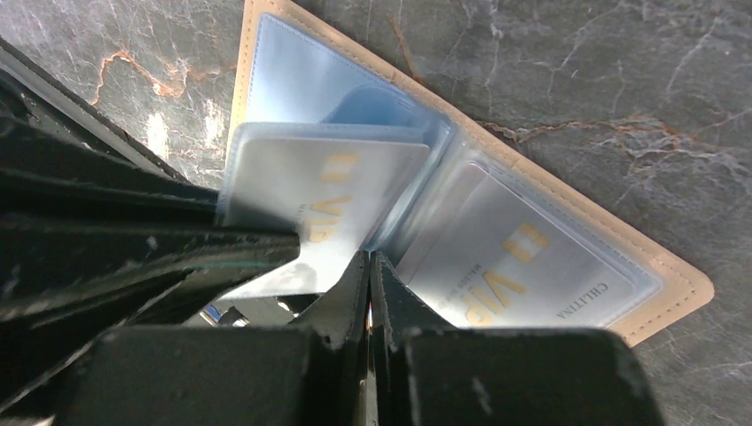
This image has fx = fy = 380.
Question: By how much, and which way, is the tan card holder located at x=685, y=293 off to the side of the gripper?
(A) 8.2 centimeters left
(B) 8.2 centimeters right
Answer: (B)

